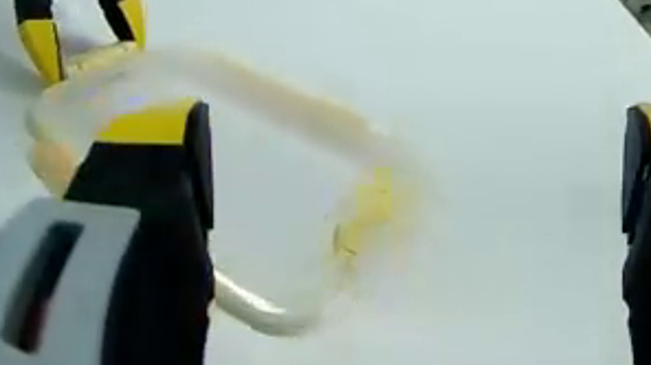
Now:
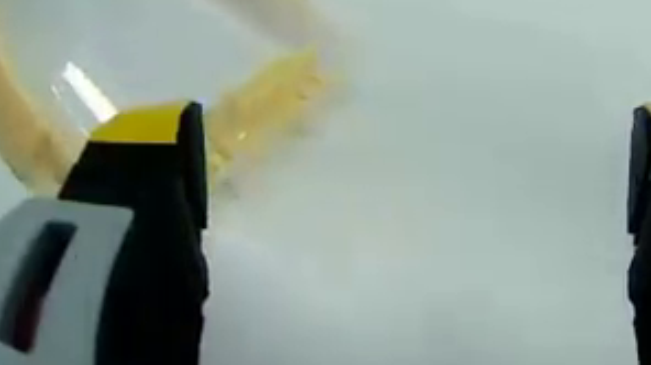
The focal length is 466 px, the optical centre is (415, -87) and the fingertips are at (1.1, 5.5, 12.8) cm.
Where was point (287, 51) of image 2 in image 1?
[361, 170]
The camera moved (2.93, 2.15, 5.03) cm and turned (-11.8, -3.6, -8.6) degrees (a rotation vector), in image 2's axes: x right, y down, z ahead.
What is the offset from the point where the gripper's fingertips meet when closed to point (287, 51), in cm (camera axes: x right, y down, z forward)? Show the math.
Match in image 1: (361, 170)
Lens distortion: large, but it has little effect on this depth
Without the rotation = (361, 170) rotated by (11.8, 3.6, 8.6) degrees = (366, 48)
Parallax in x = 366 - 287 = 79 px
Pixels from centre = 366 - 415 = -49 px
Depth = (focal length · move right - pixels from centre · move ahead) / parallax = (466 · 2.93 - (-49) · 5.03) / 79 = (1365.38 - (-246.47)) / 79 = 1611.85 / 79 = 20.4 cm
Right of the camera ≈ -6.0 cm
Down from the camera ≈ 6.4 cm
Offset = (right, down, depth) - fingertips = (-6.0, 6.4, 20.4) - (1.1, 5.5, 12.8) = (-7.1, 0.9, 7.6) cm
Would the fingertips close on that exact spot? no
